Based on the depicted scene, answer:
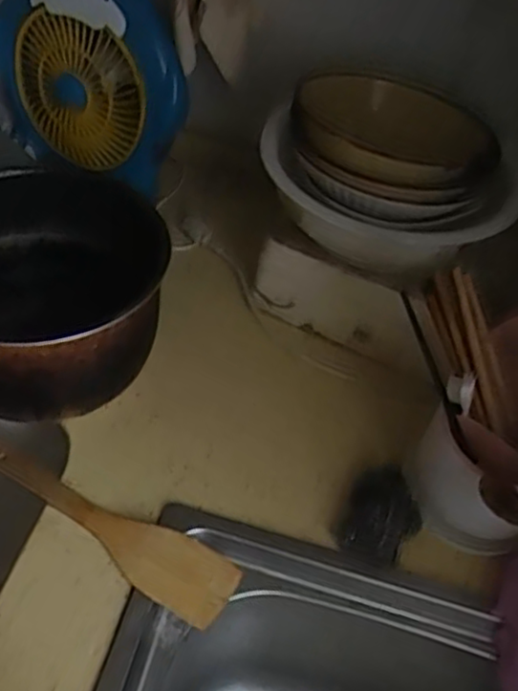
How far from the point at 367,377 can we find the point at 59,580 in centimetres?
34.9

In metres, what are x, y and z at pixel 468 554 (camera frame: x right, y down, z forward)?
(0.171, 0.171, 0.574)

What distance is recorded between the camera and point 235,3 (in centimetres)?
73.1

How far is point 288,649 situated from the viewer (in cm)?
61.6

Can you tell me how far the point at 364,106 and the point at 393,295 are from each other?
0.627 feet

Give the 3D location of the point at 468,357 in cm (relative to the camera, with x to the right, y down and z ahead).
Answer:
(15.3, 0.9, 51.0)

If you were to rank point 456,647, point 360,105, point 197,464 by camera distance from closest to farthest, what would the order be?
point 456,647
point 197,464
point 360,105

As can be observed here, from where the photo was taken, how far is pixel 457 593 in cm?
54.8

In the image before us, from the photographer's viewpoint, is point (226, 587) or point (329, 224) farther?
point (329, 224)

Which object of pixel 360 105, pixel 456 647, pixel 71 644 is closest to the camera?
pixel 71 644

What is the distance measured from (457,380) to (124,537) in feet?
0.932

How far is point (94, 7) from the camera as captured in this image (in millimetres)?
676

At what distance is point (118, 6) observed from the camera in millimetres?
671

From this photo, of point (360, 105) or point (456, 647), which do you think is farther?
point (360, 105)

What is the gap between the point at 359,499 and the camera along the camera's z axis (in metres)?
0.586

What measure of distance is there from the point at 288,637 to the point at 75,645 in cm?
19.2

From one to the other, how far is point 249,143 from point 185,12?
0.196m

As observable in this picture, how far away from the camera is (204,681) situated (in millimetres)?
632

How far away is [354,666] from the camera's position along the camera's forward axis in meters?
0.620

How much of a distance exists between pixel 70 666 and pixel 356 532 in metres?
0.240

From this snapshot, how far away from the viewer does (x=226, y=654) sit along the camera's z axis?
24.44 inches

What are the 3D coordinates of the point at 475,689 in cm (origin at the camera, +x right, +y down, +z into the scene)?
(18.1, 28.8, 59.1)

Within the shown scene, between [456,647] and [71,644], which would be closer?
[71,644]
